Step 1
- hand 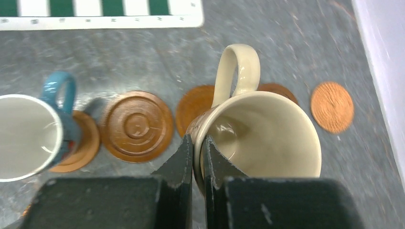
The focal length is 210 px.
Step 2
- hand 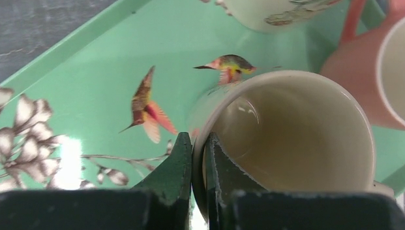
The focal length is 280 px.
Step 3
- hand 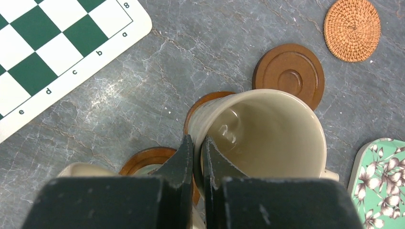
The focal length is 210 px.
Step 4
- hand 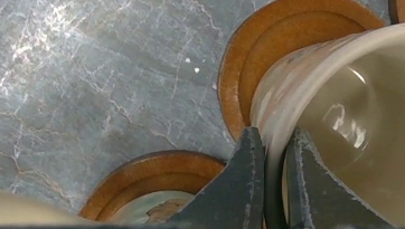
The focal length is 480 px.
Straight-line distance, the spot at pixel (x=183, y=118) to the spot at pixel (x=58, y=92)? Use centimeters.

6.7 cm

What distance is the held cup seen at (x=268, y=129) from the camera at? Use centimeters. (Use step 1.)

17.4 cm

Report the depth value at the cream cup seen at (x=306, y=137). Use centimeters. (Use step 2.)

18.2 cm

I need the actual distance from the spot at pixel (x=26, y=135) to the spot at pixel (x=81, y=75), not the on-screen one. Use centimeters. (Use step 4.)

4.2 cm

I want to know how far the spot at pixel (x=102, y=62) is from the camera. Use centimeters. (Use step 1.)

32.1 cm

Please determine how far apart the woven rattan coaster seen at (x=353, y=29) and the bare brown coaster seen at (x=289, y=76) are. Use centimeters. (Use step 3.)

12.9 cm

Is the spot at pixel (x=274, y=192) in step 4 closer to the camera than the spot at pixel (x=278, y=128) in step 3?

yes

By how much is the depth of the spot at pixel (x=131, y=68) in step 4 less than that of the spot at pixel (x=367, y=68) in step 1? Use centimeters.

16.5 cm

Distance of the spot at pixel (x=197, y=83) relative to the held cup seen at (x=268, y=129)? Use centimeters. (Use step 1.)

19.9 cm

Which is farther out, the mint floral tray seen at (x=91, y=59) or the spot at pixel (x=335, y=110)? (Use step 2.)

the mint floral tray seen at (x=91, y=59)

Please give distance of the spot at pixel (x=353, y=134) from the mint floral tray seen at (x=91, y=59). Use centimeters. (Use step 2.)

22.7 cm

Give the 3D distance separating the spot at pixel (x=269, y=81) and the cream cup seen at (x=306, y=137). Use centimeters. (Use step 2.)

6.3 cm

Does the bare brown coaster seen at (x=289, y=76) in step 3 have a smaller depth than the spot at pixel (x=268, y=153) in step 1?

no

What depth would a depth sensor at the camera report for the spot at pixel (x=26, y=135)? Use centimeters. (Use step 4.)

27.5 cm

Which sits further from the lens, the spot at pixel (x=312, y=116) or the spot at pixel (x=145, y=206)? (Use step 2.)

the spot at pixel (x=312, y=116)

